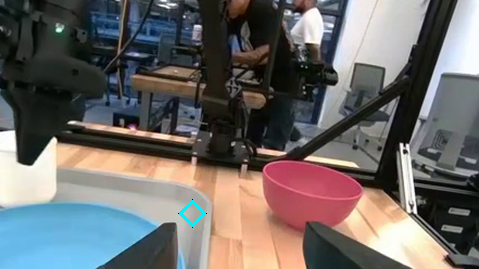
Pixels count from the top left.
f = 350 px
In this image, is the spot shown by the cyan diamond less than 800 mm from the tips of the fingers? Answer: yes
